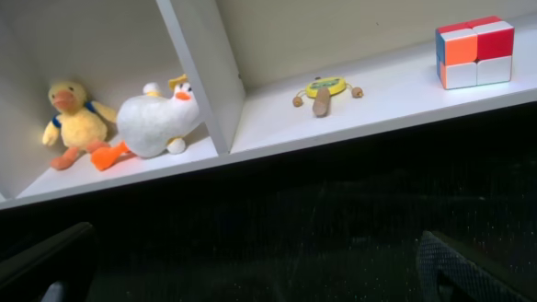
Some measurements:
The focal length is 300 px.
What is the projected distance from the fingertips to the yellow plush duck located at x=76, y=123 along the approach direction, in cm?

32 cm

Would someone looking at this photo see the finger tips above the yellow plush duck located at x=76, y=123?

no

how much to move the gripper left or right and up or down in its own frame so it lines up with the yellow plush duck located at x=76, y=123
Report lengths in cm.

left 25 cm; down 12 cm

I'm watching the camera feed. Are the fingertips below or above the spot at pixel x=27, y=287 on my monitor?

above

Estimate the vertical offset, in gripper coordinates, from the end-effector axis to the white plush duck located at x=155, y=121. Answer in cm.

down 7 cm

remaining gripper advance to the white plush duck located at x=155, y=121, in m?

0.24 m

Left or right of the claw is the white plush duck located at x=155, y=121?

left

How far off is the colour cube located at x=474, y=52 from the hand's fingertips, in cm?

30 cm

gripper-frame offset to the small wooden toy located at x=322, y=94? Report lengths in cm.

right 9 cm; down 5 cm; forward 27 cm

